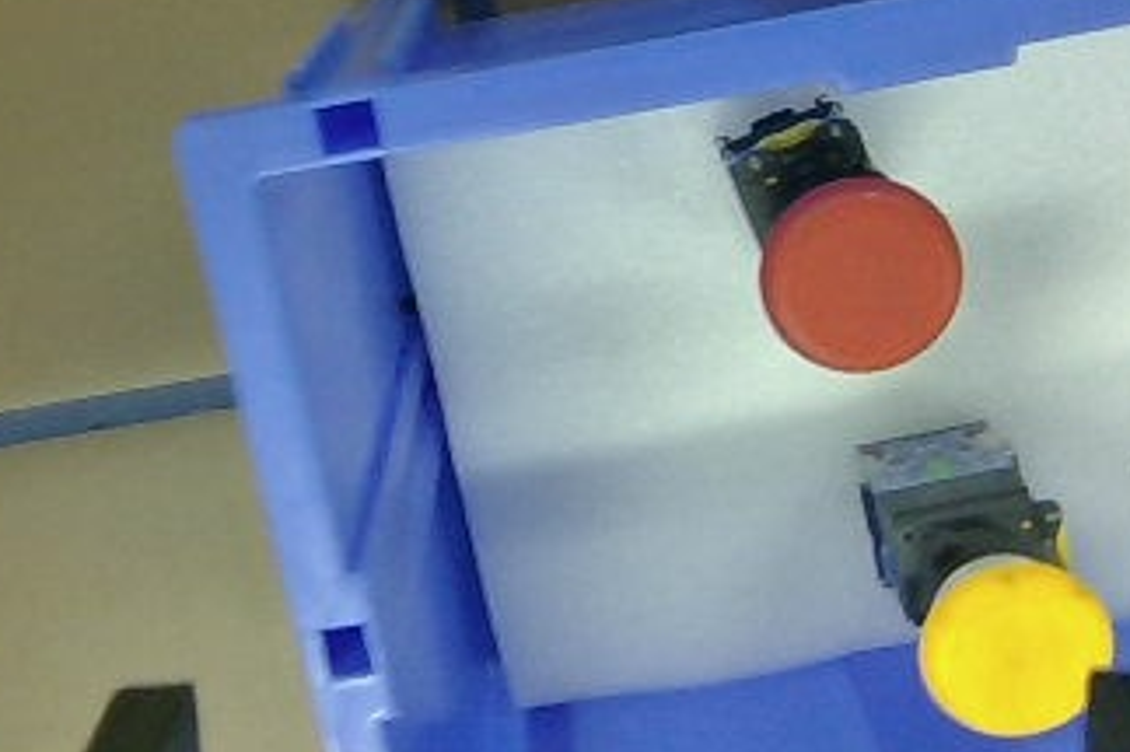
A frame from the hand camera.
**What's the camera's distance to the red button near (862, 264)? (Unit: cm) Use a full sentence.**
From the viewpoint of this photo, the red button near (862, 264) is 30.6 cm away.

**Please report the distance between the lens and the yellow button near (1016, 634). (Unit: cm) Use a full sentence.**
The yellow button near (1016, 634) has a depth from the camera of 32.5 cm.

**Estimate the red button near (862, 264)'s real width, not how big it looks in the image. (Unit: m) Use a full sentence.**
The red button near (862, 264) is approximately 0.038 m in width.

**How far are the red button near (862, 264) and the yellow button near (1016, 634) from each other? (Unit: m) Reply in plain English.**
Straight-line distance, the red button near (862, 264) to the yellow button near (1016, 634): 0.085 m.

